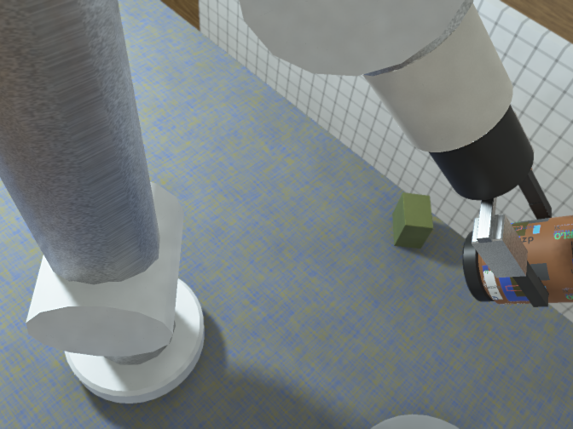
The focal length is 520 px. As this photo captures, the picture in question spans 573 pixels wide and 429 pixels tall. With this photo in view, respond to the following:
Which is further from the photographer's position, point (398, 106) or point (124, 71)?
point (398, 106)

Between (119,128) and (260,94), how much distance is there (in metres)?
0.554

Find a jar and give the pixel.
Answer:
(564, 260)

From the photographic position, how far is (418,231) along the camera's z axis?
0.651 m

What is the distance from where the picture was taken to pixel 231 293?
0.624 m

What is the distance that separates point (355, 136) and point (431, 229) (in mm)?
557

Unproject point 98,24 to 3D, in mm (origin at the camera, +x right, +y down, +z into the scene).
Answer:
(-81, -82, 229)

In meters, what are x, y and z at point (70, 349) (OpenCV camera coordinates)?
(-0.178, 0.112, 0.439)

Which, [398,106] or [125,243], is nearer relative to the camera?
[398,106]

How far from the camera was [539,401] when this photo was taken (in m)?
0.586

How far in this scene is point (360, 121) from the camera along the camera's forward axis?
112.7 cm

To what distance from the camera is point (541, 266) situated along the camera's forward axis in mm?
427

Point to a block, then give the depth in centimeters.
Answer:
(412, 220), 64.5 centimeters

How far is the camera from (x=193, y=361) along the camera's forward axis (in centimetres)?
54.9

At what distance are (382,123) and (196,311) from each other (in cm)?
66.1

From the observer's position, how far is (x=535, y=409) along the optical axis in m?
0.580

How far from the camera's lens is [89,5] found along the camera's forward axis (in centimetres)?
21.9

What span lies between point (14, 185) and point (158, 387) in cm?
30.1
